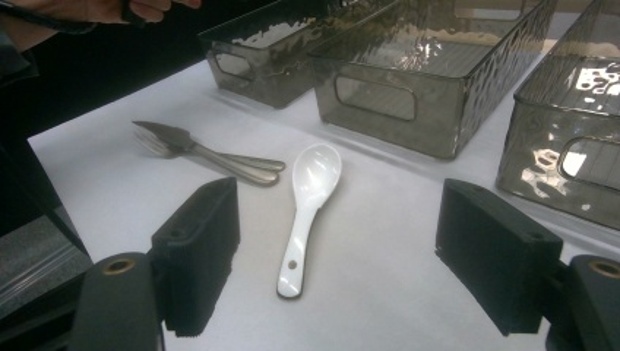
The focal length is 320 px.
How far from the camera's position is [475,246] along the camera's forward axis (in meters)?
0.082

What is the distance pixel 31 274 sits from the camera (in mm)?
1162

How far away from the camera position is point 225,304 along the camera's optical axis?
0.206 metres

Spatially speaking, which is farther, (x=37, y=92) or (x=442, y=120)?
(x=37, y=92)

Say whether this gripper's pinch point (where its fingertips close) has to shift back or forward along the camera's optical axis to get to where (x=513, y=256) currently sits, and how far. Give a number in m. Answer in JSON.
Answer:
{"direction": "back", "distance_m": 0.043}

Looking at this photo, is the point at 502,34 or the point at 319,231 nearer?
the point at 319,231

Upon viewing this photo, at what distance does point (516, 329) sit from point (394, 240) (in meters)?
0.151

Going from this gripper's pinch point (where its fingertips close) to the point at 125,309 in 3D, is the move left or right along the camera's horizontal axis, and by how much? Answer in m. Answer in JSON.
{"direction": "left", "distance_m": 0.039}

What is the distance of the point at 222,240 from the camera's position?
0.273ft

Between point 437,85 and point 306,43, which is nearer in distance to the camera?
point 437,85

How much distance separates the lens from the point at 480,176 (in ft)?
0.827

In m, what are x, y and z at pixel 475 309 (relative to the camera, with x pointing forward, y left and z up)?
(0.178, -0.094, -0.075)

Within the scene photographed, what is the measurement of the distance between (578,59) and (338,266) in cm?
34.2

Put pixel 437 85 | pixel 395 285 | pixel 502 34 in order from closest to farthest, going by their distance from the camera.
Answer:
pixel 395 285, pixel 437 85, pixel 502 34

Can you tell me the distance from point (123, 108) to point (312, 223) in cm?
39.2

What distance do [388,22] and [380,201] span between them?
10.04 inches

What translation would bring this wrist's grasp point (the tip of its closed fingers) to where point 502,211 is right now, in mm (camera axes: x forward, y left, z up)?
(-35, -39, -2)

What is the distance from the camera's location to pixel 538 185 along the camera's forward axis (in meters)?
0.211

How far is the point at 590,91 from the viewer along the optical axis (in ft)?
1.013

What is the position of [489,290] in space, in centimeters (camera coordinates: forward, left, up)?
(7.8, -4.4, -2.8)

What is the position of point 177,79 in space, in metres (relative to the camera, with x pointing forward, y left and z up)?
(0.521, 0.217, 0.158)

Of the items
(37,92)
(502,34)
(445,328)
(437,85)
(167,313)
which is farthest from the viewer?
(37,92)

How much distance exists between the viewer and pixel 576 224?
0.205 m

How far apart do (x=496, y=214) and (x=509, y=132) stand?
160 mm

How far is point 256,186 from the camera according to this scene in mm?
291

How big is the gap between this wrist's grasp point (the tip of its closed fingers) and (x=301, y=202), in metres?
0.144

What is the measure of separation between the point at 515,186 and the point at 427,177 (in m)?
0.062
